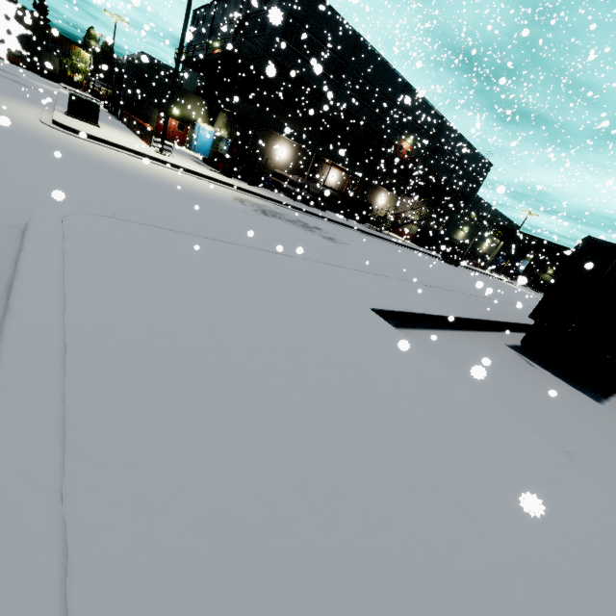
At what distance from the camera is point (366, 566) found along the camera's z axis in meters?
1.81

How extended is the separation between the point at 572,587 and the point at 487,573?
767 mm

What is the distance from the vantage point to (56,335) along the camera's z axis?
2.41 metres

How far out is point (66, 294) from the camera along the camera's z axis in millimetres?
2963

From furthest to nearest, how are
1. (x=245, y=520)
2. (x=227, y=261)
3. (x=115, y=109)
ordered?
1. (x=115, y=109)
2. (x=227, y=261)
3. (x=245, y=520)

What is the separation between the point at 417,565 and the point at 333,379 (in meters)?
1.76

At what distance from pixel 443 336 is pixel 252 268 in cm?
570

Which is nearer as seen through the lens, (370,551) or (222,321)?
(370,551)

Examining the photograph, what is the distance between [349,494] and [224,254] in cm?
476

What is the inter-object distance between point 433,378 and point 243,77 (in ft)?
106

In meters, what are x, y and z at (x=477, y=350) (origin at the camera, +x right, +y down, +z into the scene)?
(4.72, 1.19, 8.56)

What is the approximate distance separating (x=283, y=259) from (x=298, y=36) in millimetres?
28434

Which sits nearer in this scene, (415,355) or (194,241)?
(415,355)

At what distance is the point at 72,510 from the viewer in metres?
1.50

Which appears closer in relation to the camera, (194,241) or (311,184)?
(194,241)

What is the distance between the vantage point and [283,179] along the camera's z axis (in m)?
28.6

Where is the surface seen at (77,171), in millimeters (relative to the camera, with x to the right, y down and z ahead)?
(-6087, -3596, 8133)

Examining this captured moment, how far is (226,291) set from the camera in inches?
175

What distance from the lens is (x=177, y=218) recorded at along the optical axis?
7926 mm

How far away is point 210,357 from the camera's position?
2945 mm

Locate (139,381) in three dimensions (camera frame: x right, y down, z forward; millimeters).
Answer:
(-1297, 565, 2365)

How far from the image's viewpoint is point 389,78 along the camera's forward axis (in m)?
32.0

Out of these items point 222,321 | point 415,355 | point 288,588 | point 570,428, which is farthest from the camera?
point 570,428
